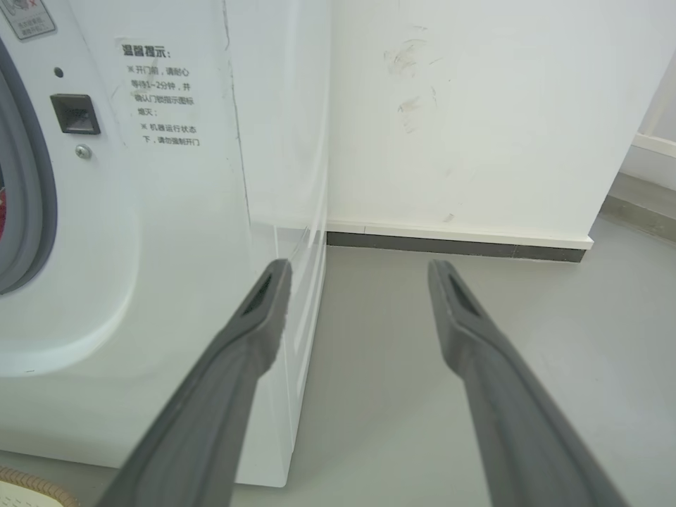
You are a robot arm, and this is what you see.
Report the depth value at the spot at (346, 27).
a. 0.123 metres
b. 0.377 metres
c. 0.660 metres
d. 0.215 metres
c
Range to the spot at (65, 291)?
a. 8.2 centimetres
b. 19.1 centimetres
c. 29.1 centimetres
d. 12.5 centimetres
c
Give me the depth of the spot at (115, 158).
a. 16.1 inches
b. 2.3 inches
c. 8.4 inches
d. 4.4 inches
c
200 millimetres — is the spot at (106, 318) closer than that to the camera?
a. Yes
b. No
b
